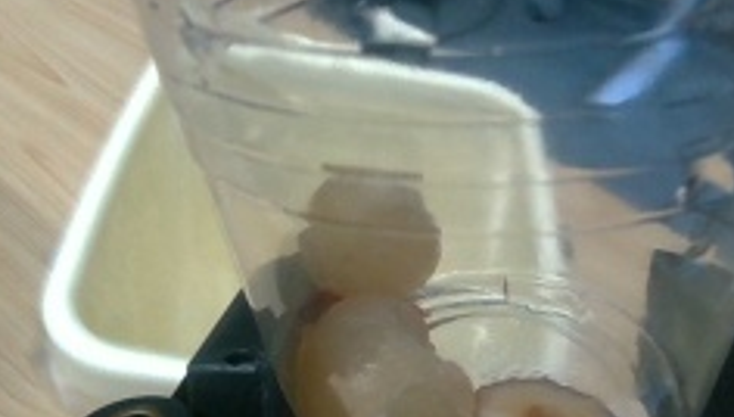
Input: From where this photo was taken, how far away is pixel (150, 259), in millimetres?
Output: 257
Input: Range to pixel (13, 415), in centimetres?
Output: 31.7
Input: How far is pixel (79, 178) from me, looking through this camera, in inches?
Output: 16.7
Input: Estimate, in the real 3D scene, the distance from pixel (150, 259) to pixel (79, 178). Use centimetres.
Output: 19.5
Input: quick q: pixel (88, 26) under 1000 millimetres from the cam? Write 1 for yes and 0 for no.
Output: 1
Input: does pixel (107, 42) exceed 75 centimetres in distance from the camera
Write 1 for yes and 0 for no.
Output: 0
